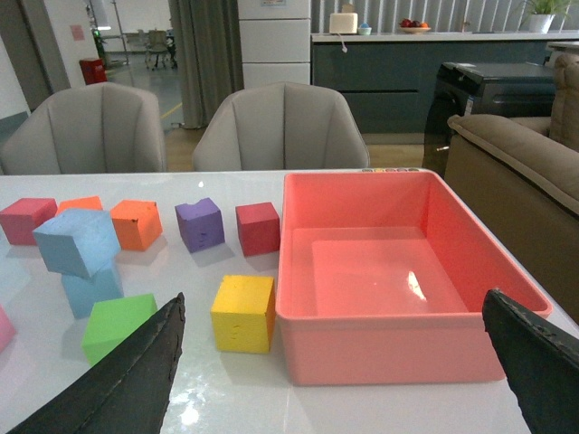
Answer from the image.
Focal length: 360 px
[request] How far forward must the end effector still travel before its fingertips draw even with the blue block near column 77, row 241? Give it in millimetres.
[reply] About 260 millimeters
[request] Where does the blue block near column 77, row 241 sit laterally compared with the fingertips? Give it in millimetres.
[reply] Left: 248 millimeters
